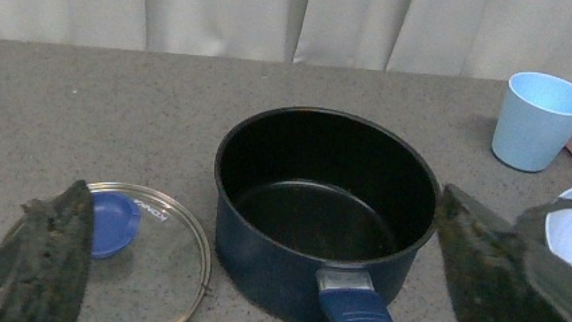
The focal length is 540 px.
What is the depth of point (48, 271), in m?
0.076
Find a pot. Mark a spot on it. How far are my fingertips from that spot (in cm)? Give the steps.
Where the fingertips would meet: at (265, 200), depth ≈ 10.2 cm
Pot: at (328, 200), depth ≈ 49.1 cm
Ahead = object depth − fingertip depth = 49.1 − 10.2 = 38.9 cm
Right of the fingertips ≈ 9.8 cm
Down from the fingertips ≈ 7.1 cm
Distance = √(ahead² + right² + down²) = √(38.9² + 9.8² + 7.1²) = 40.7 cm
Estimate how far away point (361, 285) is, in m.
0.330
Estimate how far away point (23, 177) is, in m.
0.504
